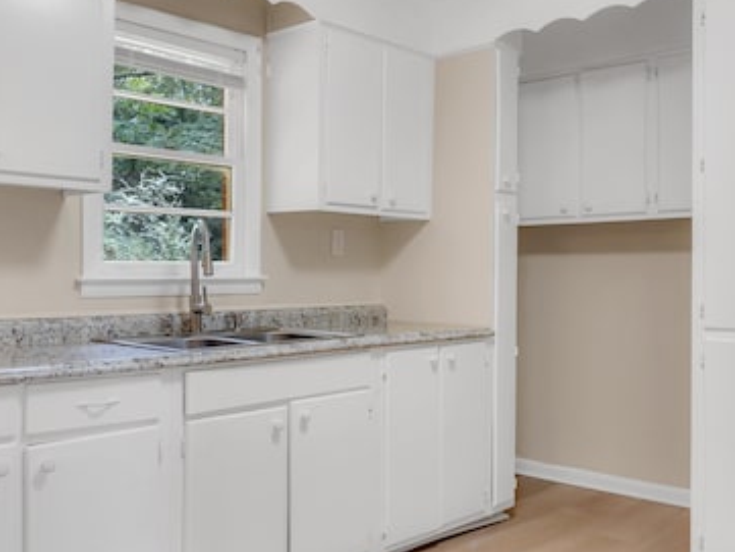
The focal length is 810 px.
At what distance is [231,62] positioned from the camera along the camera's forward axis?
3.42 meters

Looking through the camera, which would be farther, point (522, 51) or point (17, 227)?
point (522, 51)

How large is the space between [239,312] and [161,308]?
1.23 feet

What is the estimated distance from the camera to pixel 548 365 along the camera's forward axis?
15.2ft

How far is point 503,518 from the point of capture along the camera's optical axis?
381 centimetres

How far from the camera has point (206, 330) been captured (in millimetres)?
3143

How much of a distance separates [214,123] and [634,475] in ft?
9.17

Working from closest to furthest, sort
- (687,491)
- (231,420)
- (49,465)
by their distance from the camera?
1. (49,465)
2. (231,420)
3. (687,491)

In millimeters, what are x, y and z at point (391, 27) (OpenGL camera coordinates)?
(108, 1130, -3656)

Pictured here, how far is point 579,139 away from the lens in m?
4.37

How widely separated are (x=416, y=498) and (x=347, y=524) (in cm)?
43

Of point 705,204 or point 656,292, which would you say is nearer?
point 705,204

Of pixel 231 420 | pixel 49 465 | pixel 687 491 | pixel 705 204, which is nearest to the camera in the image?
pixel 49 465

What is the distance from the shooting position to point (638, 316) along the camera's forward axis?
4306mm

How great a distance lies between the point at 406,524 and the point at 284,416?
854mm

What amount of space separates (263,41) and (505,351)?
1.78m

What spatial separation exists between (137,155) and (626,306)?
266 cm

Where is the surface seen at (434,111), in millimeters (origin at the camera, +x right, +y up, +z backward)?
(320, 796, -3899)

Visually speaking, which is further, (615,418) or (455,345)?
(615,418)

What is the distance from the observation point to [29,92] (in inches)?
92.4

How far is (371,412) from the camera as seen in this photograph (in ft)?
10.2

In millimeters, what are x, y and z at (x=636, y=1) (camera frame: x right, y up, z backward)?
(1061, 1092, -3249)

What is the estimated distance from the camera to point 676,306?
13.7 ft
